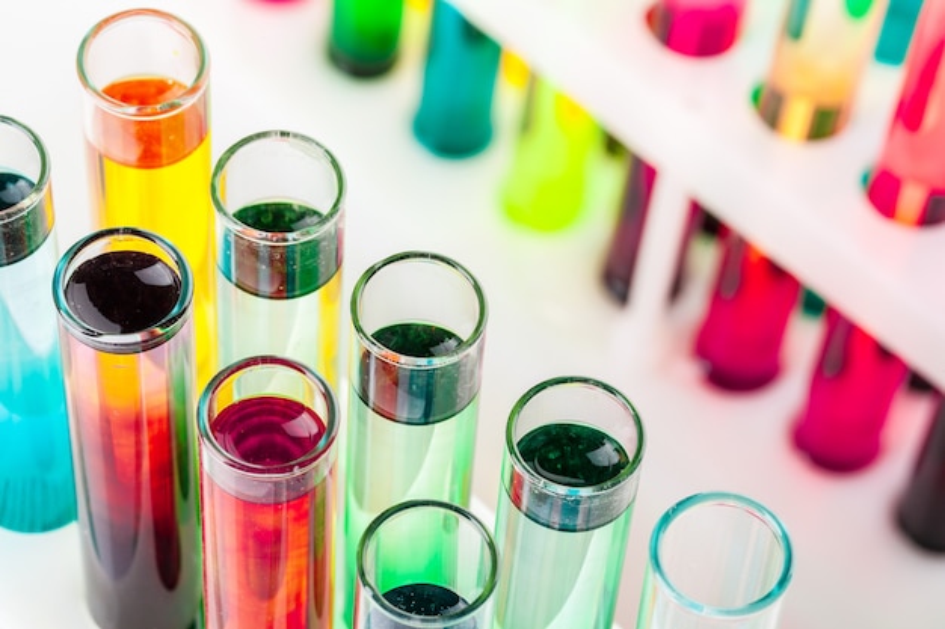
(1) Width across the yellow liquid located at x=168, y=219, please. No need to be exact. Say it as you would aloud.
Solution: fourteen millimetres
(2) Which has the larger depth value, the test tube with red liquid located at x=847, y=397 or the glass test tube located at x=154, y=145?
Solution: the test tube with red liquid
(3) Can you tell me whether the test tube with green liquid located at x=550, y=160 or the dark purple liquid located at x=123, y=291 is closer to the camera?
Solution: the dark purple liquid
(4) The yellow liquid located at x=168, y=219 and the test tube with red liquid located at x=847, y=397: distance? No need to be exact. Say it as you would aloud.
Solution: one hundred twenty-four millimetres
